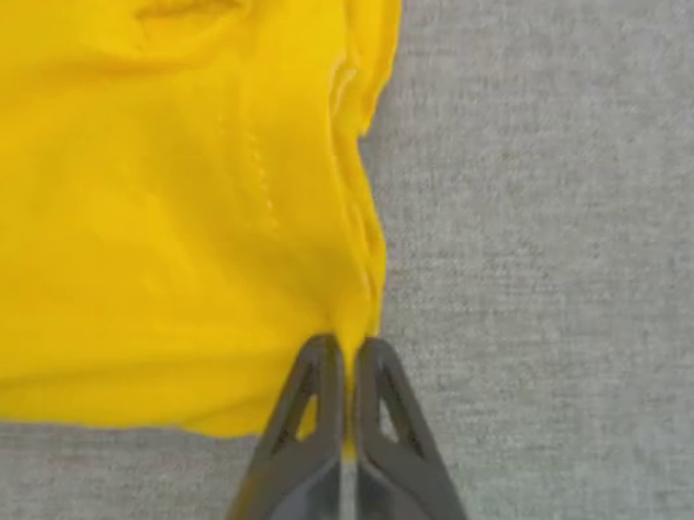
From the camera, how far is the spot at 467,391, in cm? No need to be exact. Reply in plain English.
Roughly 12 centimetres from the viewpoint.
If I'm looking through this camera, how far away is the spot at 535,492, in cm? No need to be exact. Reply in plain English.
About 12 centimetres from the camera.
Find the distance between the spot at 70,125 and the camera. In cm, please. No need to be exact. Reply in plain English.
Around 12 centimetres.
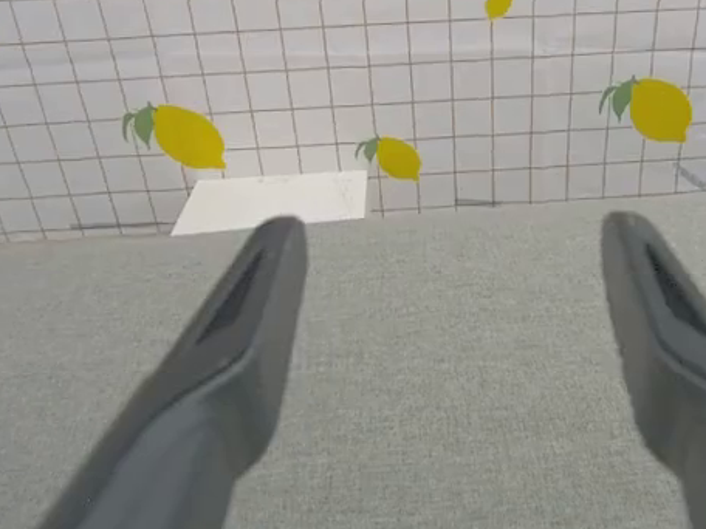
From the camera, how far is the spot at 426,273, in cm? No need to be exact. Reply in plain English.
Roughly 39 centimetres from the viewpoint.
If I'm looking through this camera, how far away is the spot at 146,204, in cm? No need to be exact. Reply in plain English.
About 99 centimetres from the camera.
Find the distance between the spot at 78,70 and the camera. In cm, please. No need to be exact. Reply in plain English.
Around 89 centimetres.
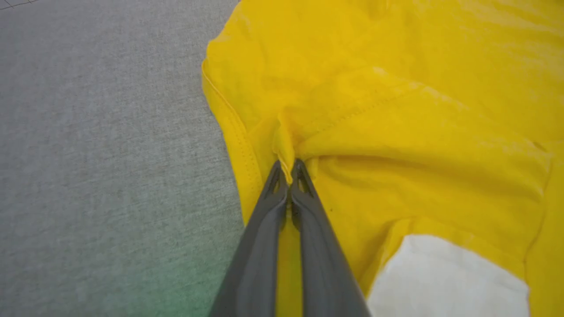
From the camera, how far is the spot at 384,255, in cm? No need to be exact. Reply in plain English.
Roughly 9 centimetres from the viewpoint.
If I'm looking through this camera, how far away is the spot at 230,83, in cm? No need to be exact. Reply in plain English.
About 12 centimetres from the camera.
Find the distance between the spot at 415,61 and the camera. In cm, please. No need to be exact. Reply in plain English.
Around 14 centimetres.
